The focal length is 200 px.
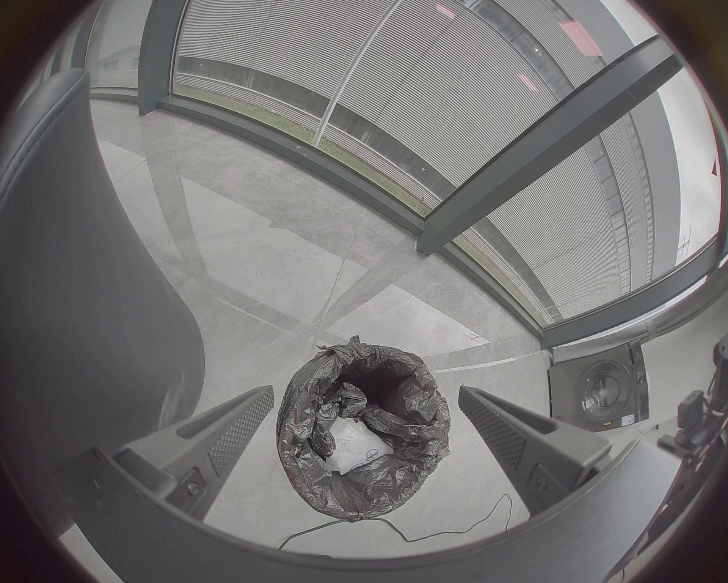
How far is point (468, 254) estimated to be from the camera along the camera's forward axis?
92.5 centimetres

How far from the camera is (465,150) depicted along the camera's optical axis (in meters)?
0.545

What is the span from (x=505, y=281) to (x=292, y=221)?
1.160m

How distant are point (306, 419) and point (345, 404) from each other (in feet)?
0.268

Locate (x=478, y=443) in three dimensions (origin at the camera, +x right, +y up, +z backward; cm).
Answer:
(44.4, -58.7, -58.0)

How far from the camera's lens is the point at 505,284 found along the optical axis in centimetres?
103.3

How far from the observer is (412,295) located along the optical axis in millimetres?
685

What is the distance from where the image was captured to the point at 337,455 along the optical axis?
23.5cm

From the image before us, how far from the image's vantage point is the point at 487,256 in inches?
35.61

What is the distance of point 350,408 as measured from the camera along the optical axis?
244mm

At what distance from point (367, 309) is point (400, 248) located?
0.319 metres

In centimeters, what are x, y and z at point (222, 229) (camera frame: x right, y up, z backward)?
(-37.0, 16.7, -43.1)

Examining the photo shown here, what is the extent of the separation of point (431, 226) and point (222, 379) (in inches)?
33.39

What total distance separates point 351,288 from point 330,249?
0.444 feet

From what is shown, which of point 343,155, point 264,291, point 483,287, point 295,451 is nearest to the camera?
point 295,451

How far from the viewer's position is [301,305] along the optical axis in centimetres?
47.1

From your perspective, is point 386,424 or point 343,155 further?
point 343,155

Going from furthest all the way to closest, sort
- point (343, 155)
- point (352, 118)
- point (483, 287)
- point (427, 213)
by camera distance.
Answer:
1. point (483, 287)
2. point (427, 213)
3. point (343, 155)
4. point (352, 118)

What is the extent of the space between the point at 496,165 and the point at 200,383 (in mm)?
983

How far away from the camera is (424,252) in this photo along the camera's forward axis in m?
0.803

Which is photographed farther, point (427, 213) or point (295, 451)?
point (427, 213)

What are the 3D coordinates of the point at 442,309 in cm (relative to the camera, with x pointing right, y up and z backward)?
(30.7, -6.4, -74.2)

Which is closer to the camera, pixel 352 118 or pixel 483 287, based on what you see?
pixel 352 118
